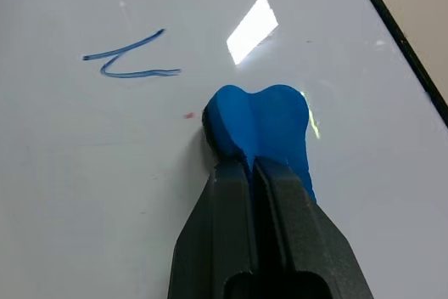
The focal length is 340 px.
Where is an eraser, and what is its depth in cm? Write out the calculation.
Position in the image: (261, 128)
Edge pixels: (211, 146), (305, 141)
Size in the image = √((305 - 211)² + (146 - 141)²) = 94 px
Physical size ≈ 3.2 cm
Depth = focal length × physical size / size in the image = 340 × 3.2 / 94 = 11.6 cm
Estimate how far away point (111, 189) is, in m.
0.117
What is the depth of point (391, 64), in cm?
14.4
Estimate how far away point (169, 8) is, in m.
0.145
